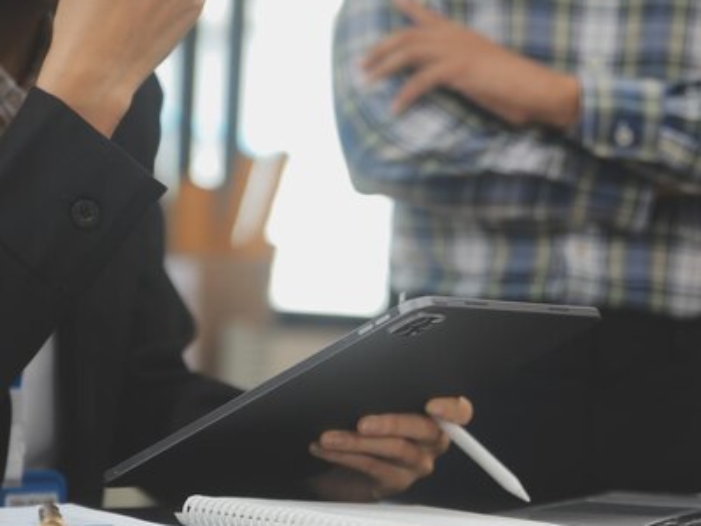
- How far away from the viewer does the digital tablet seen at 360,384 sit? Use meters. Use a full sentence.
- From the lens, the digital tablet seen at 360,384 is about 1.287 meters away.
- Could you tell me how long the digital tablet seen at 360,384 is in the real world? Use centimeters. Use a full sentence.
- The overall length of the digital tablet seen at 360,384 works out to 28.8 centimeters.
